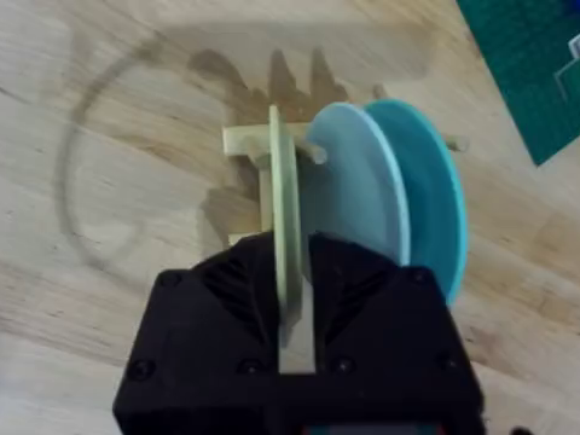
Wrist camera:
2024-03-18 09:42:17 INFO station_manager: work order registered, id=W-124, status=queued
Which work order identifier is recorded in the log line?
The recorded work order identifier is W-124.

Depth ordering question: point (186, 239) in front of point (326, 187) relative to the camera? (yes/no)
no

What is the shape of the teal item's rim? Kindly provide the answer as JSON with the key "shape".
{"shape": "round"}

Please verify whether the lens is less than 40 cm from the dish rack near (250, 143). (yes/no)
yes

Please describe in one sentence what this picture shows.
A dark gripper is positioned over a pale rack on a wooden surface, with several plates standing on edge and part of a green mat in the upper right corner.

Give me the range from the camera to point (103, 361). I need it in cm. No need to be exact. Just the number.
28

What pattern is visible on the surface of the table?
Wood grain

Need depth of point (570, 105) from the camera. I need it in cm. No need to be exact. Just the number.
30

